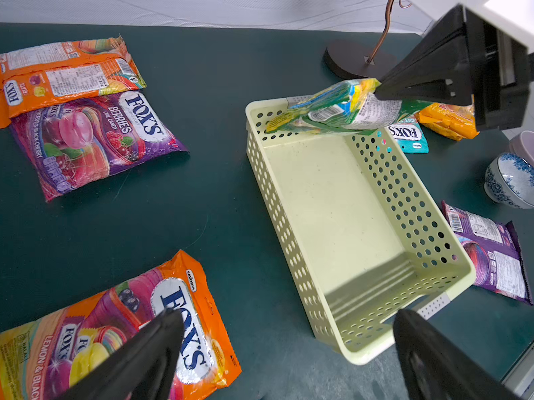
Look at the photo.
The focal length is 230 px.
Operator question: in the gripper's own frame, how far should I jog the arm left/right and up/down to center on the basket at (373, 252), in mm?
It's 127 millimetres right and 135 millimetres down.
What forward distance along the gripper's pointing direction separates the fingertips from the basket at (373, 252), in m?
About 0.201 metres, forward only.
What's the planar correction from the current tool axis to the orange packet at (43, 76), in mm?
It's 312 millimetres left and 85 millimetres up.
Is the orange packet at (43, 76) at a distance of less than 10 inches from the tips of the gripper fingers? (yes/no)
no
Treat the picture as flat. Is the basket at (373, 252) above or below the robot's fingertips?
In the picture, the basket at (373, 252) is above the robot's fingertips.
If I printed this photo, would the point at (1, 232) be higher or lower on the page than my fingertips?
In the photo, the point at (1, 232) appears higher than the fingertips.
